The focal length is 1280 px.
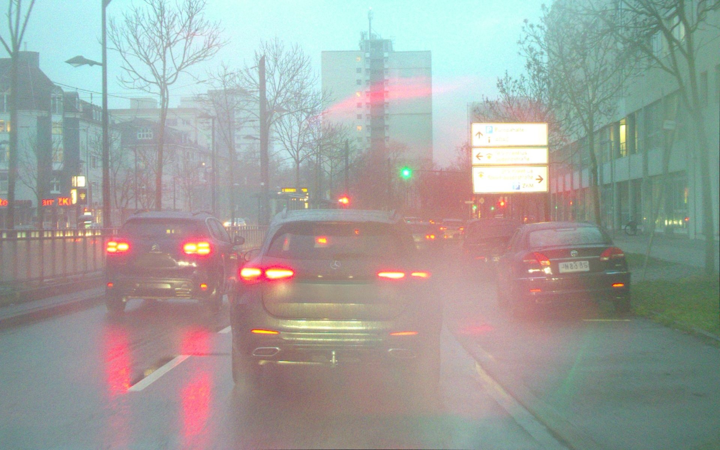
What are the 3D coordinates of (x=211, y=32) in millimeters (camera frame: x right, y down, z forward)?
(-3815, -4895, 33589)

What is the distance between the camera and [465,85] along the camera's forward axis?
152ft

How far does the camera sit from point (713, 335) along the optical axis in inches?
582

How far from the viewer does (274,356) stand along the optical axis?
34.1 feet

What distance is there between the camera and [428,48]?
46.2 m

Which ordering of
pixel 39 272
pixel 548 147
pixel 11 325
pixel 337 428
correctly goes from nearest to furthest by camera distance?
pixel 337 428, pixel 11 325, pixel 39 272, pixel 548 147

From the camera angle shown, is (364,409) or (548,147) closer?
(364,409)

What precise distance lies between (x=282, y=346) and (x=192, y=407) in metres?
0.87

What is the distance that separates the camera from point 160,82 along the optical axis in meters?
34.5

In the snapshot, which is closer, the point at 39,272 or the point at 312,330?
the point at 312,330

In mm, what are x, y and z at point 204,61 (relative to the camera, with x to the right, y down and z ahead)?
(-4029, -4166, 33881)

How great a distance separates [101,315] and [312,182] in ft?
32.4

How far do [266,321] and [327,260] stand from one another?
0.70 m

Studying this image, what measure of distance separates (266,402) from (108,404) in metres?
1.33

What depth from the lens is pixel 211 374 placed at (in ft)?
34.3

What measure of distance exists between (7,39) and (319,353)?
1429 centimetres

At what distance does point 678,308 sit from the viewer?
1847 centimetres

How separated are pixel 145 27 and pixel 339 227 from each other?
78.4 feet

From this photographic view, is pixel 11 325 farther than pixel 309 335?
Yes

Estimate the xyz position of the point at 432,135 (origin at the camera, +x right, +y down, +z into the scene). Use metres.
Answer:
(2.69, -3.06, 46.34)

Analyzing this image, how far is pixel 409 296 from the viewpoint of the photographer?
10.5 metres

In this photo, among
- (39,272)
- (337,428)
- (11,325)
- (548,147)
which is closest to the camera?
(337,428)

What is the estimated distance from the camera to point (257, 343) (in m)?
10.4
